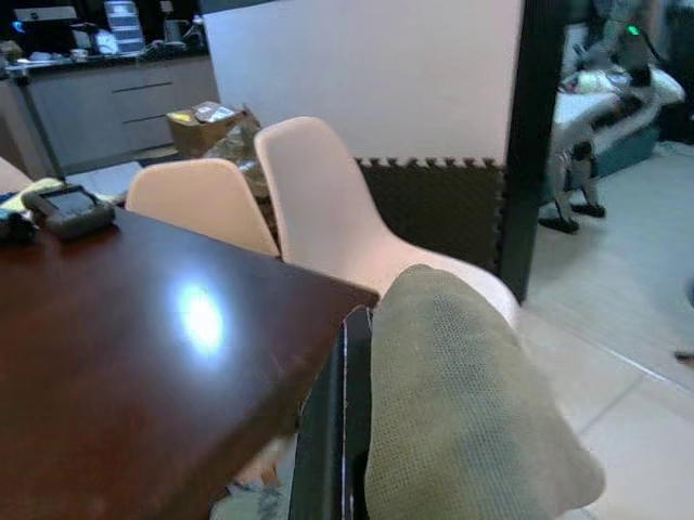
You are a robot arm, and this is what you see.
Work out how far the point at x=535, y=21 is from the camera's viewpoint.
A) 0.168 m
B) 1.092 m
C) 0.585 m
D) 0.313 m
B
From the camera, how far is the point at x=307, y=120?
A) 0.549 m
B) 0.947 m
B
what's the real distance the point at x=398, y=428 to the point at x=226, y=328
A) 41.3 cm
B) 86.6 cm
A
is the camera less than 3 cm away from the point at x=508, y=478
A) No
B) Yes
A
